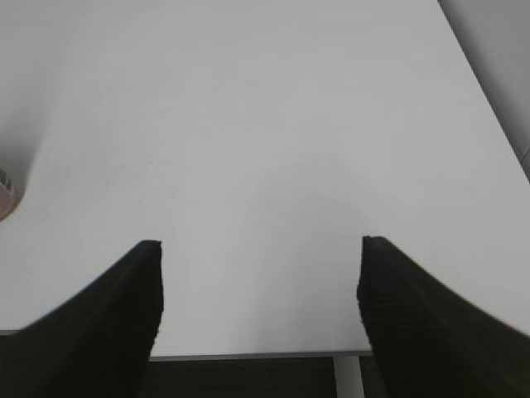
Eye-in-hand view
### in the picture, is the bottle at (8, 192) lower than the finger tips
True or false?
False.

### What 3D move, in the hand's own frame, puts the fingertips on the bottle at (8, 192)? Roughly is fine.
The fingertips will meet the bottle at (8, 192) after a gripper-frame move of 24cm to the left, 10cm down and 26cm forward.

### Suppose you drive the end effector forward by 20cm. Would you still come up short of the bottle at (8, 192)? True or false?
True

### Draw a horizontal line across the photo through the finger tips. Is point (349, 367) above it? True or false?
False.

